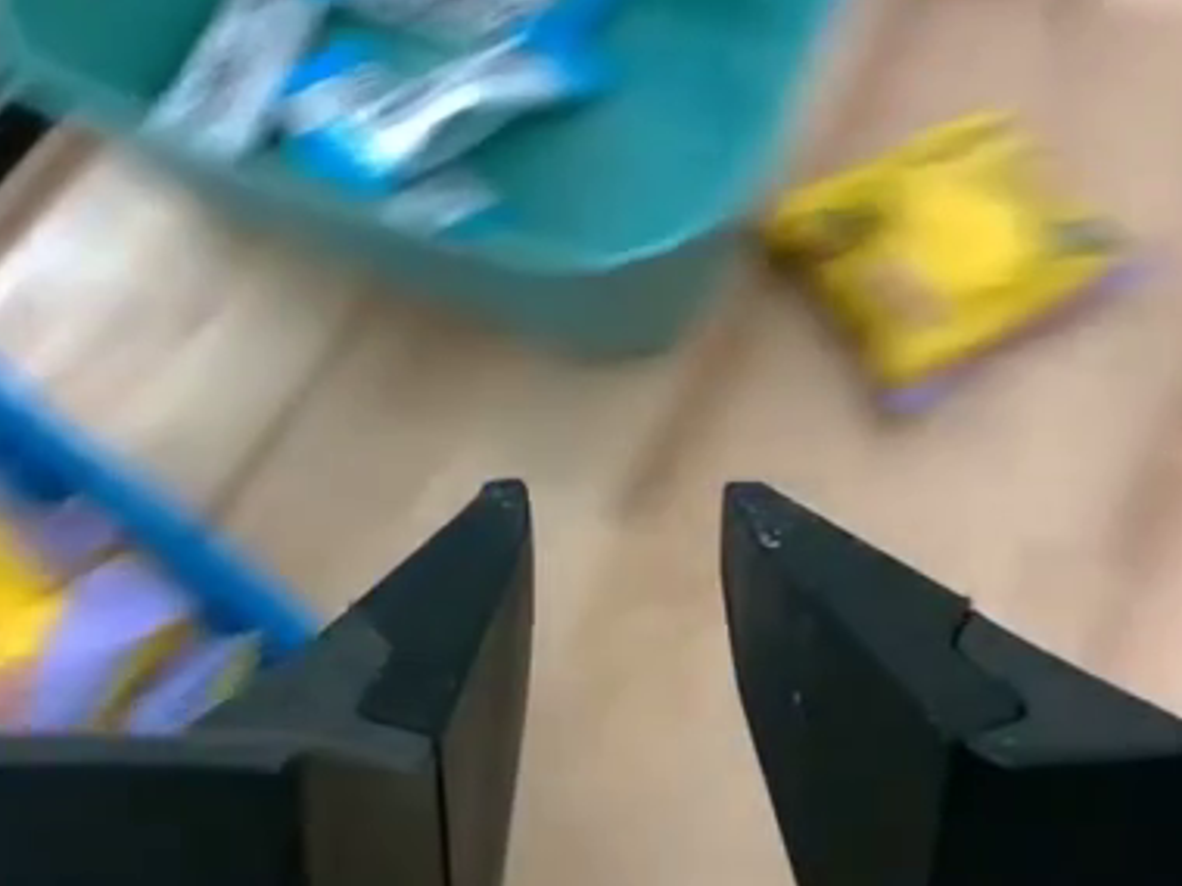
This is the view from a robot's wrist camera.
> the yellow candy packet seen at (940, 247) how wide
6.5 centimeters
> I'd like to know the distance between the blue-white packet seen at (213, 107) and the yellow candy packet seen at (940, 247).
21.0 centimeters
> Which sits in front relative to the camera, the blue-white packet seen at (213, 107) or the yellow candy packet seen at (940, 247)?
The yellow candy packet
